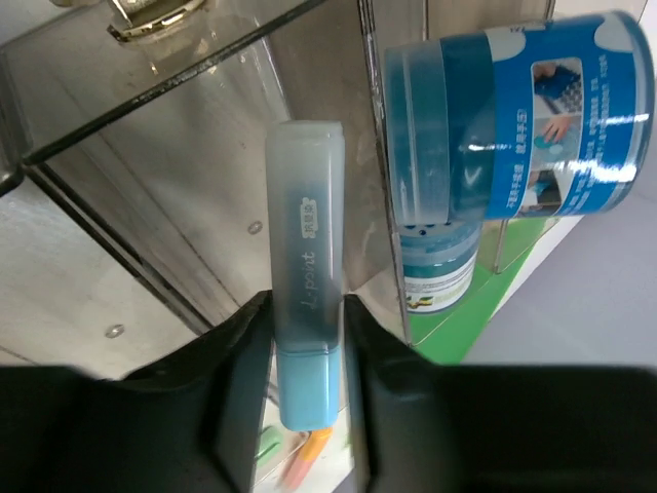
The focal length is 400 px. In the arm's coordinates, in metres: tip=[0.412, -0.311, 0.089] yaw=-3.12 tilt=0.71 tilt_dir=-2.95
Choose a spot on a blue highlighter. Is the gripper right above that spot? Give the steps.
Blue highlighter: pixel (305, 309)
Spot straight below the gripper: (223, 215)
Gap right in the image ≈ -0.009 m (as if seen from straight overhead; perspective puts the point's pixel right of the landing spot)
Gap up in the image ≈ 0.011 m (as if seen from straight overhead; perspective puts the point's pixel below the landing spot)
Image right, in the arm's axes = (cos(yaw), sin(yaw)) = (cos(-3.12), sin(-3.12)) = (-1.000, -0.022)
Image up, in the arm's axes = (-sin(yaw), cos(yaw)) = (0.022, -1.000)
Move = gap right · image right + gap up · image up = -0.009 · (-1.000, -0.022) + 0.011 · (0.022, -1.000) = (0.009, -0.011) m
Target = tip + move = (0.412, -0.311) + (0.009, -0.011) = (0.421, -0.322) m
Length of the move = √(0.009² + (-0.011)²) = 0.014 m
Lined up (within 0.02 m)? 0.014 < 0.02, so yes
